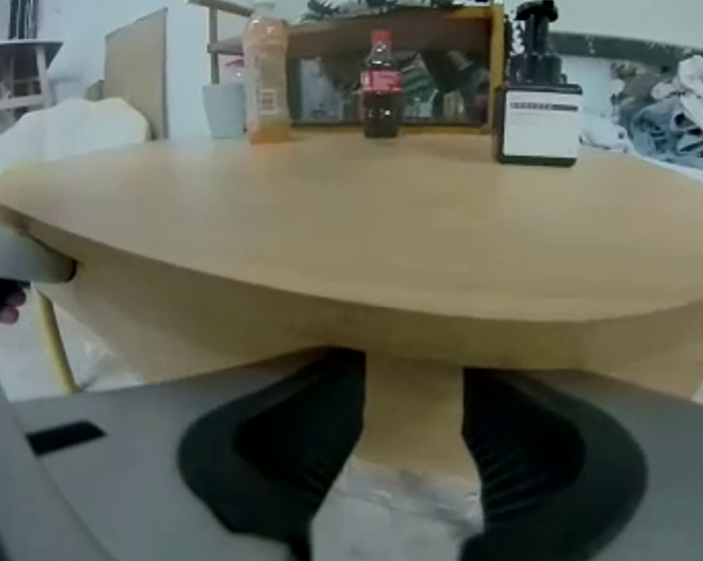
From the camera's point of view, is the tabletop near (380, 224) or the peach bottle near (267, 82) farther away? The peach bottle
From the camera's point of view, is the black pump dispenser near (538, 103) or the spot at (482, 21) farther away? The spot at (482, 21)
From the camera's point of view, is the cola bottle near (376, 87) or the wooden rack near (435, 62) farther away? The wooden rack
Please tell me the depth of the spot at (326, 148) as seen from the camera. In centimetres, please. Approximately 33.0cm
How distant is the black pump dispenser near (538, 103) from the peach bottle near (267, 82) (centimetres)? Approximately 35.9cm
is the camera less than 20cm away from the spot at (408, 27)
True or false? False
